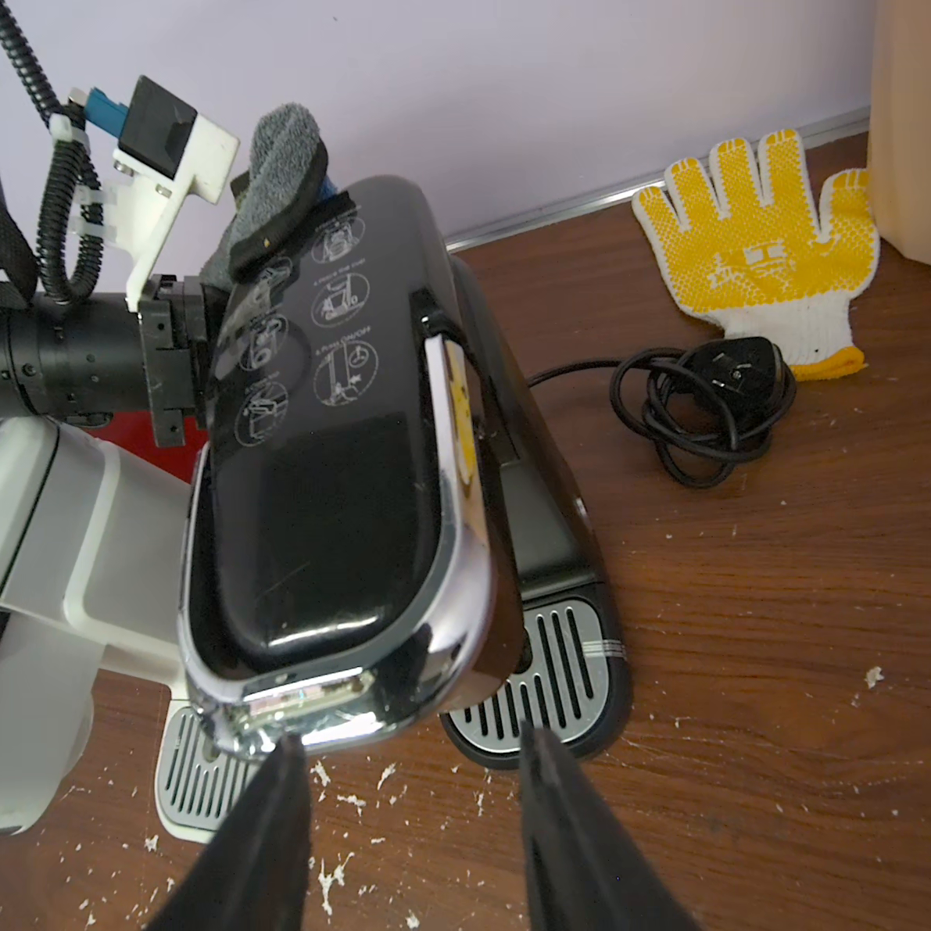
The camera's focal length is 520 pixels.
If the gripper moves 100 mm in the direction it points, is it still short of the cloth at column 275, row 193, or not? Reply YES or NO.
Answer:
YES.
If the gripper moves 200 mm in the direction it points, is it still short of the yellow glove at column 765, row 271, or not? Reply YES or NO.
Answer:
YES.
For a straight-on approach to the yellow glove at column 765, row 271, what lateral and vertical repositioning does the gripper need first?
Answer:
Move 255 mm right and 37 mm up to align with the yellow glove at column 765, row 271.
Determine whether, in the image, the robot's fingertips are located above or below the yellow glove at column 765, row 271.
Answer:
In the image, the robot's fingertips are below the yellow glove at column 765, row 271.
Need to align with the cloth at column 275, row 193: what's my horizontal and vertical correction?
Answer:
Needs 49 mm left and 85 mm up to point at the cloth at column 275, row 193.
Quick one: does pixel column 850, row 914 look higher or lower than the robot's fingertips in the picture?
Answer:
In the picture, pixel column 850, row 914 appears lower than the robot's fingertips.
